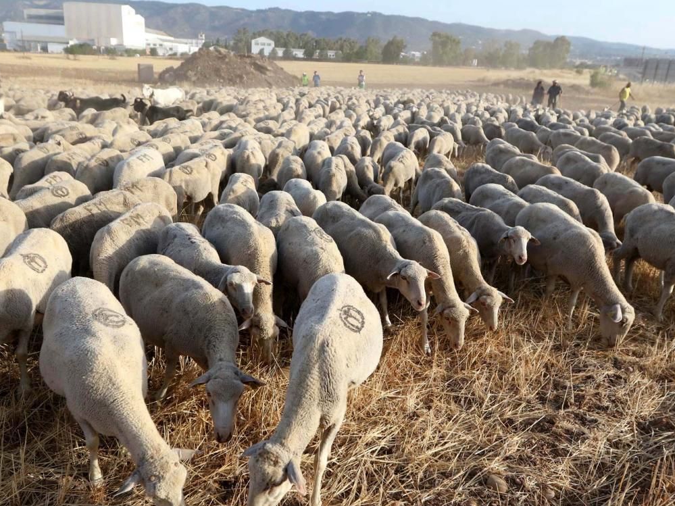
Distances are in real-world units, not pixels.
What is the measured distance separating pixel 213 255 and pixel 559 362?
165 inches

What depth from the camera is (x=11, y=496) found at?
3599 millimetres

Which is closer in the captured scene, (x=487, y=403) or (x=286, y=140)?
(x=487, y=403)

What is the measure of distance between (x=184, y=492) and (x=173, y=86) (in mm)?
37799

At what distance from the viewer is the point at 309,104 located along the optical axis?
23.9 metres

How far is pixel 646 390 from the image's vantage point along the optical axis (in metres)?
5.45

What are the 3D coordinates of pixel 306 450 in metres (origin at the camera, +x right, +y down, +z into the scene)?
(-0.27, 1.73, 4.35)

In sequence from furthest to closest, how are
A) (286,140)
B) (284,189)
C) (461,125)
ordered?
1. (461,125)
2. (286,140)
3. (284,189)

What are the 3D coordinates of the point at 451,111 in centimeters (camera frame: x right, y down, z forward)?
(533, -669, 2390)

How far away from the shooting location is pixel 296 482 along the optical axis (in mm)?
3212

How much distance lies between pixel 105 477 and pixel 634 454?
454 cm

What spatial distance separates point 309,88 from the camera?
3551 centimetres

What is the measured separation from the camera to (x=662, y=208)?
7317 mm

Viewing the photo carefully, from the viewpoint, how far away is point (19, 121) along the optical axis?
537 inches

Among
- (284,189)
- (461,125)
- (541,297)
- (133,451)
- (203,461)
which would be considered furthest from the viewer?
(461,125)

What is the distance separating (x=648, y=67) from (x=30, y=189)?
74800 mm

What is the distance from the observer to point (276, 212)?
23.6 ft

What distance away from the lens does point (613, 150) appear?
13.7 meters

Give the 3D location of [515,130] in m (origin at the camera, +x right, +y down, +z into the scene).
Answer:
(6.12, -4.21, 17.52)

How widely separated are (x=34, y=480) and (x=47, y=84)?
3702 cm

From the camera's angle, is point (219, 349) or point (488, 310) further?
point (488, 310)

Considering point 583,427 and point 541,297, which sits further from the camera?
point 541,297

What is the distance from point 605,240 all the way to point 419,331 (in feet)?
12.3
